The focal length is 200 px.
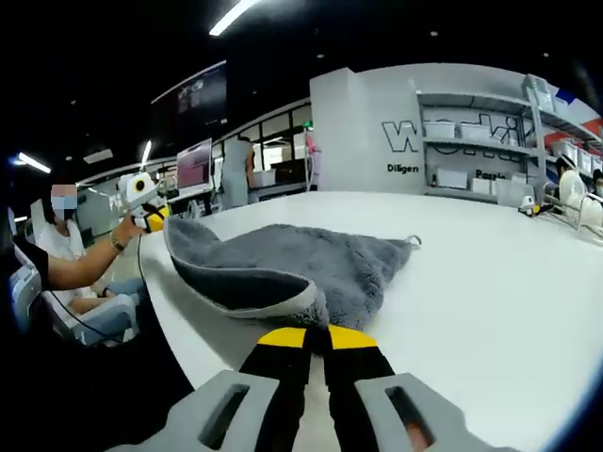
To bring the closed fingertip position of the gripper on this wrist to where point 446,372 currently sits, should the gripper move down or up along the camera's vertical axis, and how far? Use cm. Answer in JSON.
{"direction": "down", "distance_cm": 5.3}

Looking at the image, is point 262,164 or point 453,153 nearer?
point 453,153

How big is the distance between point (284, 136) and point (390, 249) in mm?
4426

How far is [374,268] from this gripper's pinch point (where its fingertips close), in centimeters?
11.0

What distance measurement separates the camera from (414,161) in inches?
91.17

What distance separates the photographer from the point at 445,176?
1.882 meters

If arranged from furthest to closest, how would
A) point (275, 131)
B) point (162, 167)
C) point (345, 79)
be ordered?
point (162, 167) → point (275, 131) → point (345, 79)

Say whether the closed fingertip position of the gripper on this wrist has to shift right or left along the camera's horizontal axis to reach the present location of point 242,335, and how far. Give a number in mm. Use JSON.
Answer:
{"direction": "left", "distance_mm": 80}

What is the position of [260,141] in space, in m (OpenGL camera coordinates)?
(-1.265, 2.306, -4.438)

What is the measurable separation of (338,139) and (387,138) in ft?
2.406

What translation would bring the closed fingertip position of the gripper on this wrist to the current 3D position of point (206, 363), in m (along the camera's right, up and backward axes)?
(-0.105, -0.059, -0.005)

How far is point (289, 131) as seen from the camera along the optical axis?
390.4 cm

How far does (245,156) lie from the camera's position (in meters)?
2.158

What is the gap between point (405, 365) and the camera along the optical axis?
121 millimetres

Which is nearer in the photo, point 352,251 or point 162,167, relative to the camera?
point 352,251

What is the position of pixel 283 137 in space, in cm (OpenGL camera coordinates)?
(-63.7, 216.6, -405.1)

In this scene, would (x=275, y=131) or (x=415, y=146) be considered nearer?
(x=415, y=146)

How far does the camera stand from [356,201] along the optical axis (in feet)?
2.914

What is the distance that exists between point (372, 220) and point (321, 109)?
289.2cm

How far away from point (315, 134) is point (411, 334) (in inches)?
126.34

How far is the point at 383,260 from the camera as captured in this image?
0.815ft

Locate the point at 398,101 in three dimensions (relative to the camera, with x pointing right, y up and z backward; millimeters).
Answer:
(1216, 1884, -2149)

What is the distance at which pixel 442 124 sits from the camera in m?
1.689

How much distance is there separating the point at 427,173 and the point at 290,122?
2996mm

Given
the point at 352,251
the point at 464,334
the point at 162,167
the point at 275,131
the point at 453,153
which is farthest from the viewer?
the point at 162,167

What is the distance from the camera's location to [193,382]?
0.355ft

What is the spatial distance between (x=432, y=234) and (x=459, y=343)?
0.330 m
